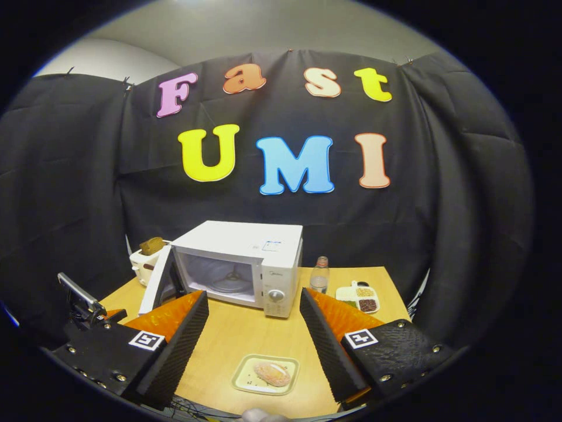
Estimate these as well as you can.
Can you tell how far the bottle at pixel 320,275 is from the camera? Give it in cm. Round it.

51

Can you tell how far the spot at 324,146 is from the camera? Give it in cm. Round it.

82

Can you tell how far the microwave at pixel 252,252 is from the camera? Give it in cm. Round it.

50

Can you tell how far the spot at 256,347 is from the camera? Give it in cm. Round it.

38

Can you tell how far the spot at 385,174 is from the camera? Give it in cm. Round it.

81

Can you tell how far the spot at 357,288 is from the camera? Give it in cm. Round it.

61

